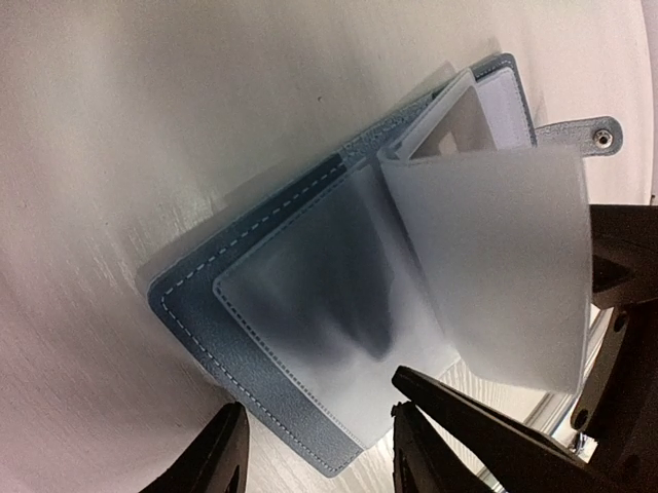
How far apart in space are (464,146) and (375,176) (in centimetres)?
3.8

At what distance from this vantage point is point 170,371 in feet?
0.266

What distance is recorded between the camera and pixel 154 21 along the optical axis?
60 millimetres

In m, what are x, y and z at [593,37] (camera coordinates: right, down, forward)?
(0.210, -0.156, 0.180)

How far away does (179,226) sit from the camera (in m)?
0.075

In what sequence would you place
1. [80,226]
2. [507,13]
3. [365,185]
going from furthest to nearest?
[507,13], [365,185], [80,226]

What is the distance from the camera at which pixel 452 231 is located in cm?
8.7

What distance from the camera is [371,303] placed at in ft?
0.330

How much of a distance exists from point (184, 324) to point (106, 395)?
0.031m

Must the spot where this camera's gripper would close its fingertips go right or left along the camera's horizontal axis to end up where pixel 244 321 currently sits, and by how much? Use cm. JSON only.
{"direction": "left", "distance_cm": 1.8}

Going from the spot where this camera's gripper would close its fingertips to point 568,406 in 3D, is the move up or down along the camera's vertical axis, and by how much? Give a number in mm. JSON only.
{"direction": "down", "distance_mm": 142}

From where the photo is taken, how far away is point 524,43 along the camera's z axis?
0.128m

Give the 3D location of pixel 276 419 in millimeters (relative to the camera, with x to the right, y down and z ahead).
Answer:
(-13, 53, 94)

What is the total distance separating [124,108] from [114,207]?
2.1 cm

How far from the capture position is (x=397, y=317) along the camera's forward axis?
0.351 feet

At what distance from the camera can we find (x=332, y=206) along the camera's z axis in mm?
88

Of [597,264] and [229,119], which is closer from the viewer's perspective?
[229,119]

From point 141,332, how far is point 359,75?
8.8 cm

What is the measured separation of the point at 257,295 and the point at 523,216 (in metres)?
0.065

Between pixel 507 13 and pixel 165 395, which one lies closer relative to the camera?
pixel 165 395

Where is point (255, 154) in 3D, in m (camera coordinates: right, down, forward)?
(-0.015, -0.020, 0.080)

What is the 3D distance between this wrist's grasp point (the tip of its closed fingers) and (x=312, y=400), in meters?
0.007

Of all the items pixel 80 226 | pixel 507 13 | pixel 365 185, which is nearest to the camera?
pixel 80 226

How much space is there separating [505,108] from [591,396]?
0.385 feet

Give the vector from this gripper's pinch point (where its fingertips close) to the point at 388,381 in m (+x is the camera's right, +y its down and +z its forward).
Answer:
(0.024, -0.004, 0.020)

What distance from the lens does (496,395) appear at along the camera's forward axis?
191mm

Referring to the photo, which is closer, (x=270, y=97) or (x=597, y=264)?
(x=270, y=97)
